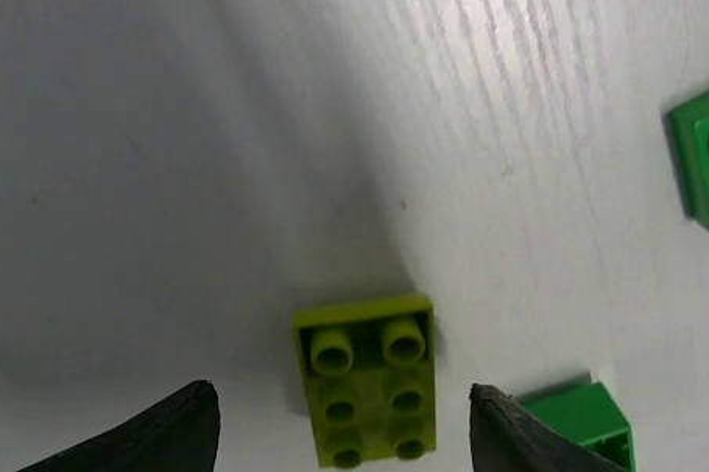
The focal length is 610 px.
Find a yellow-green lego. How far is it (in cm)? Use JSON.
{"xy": [363, 352], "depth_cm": 13.9}
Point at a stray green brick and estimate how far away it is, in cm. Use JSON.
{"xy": [585, 415], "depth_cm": 16.7}
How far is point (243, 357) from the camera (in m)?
0.161
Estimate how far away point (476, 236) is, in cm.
14.8
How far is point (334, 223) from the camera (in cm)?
14.2
